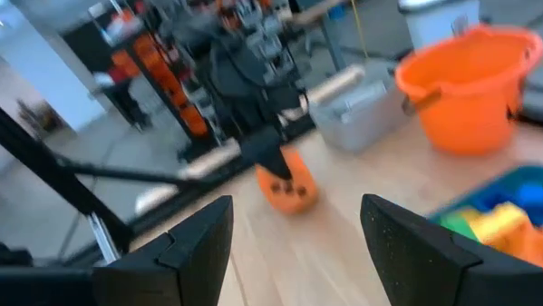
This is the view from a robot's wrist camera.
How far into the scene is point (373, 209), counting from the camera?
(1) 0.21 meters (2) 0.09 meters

(2)

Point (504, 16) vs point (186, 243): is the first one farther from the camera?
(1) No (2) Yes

(2)

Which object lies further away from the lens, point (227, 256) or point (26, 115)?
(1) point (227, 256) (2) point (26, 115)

(2)

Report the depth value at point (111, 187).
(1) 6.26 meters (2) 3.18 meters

(2)

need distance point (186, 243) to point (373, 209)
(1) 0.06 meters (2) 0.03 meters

(1)

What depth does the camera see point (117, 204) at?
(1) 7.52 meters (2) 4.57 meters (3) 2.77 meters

(3)

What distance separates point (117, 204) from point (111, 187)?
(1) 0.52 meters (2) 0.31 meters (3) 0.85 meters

(1)

